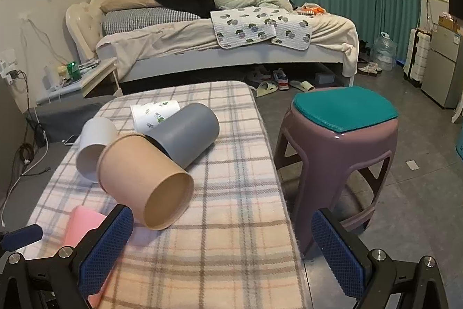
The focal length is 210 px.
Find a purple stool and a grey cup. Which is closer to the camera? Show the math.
Purple stool: pixel (338, 148), depth ≈ 40.9 cm
Grey cup: pixel (185, 134), depth ≈ 27.4 cm
Comparison: 27.4 < 40.9
Answer: grey cup
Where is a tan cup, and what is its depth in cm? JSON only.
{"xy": [147, 180], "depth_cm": 19.0}
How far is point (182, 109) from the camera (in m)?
0.31
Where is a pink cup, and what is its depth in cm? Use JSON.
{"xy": [85, 225], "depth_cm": 16.3}
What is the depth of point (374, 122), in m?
0.42
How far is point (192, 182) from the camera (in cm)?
23.2
